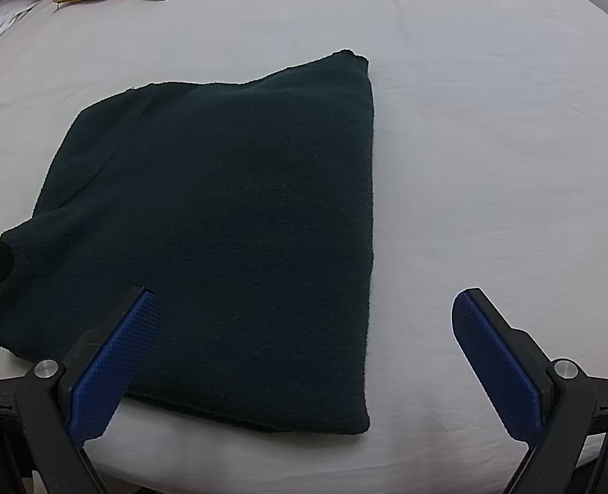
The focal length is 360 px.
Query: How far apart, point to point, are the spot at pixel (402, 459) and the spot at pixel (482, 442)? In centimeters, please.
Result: about 4.0 centimeters
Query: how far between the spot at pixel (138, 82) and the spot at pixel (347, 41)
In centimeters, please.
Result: about 22.6 centimeters
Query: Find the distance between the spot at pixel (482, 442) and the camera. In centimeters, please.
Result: about 14.0 centimeters
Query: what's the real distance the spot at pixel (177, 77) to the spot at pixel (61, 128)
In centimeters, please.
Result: about 13.3 centimeters
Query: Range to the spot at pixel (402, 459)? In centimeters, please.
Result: about 14.1 centimeters
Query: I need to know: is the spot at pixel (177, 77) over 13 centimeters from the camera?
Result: yes
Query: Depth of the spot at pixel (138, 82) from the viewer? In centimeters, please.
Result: about 31.6 centimeters
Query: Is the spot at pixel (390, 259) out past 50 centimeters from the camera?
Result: no
